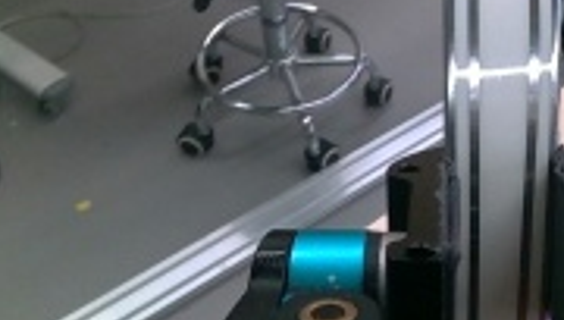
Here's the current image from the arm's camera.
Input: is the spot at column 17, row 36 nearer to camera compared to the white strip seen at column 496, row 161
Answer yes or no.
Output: no
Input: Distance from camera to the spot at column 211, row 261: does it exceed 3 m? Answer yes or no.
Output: no
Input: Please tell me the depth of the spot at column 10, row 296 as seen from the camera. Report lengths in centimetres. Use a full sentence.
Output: From the lens, the spot at column 10, row 296 is about 120.1 cm away.
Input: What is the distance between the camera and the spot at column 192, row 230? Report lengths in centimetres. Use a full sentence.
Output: In camera coordinates, the spot at column 192, row 230 has a depth of 125.8 cm.
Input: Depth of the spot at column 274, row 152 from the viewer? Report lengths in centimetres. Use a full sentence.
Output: The depth of the spot at column 274, row 152 is 137.1 cm.
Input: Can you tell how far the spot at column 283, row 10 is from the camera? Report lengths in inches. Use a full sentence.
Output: The spot at column 283, row 10 lies at roughly 50.6 in from the camera.
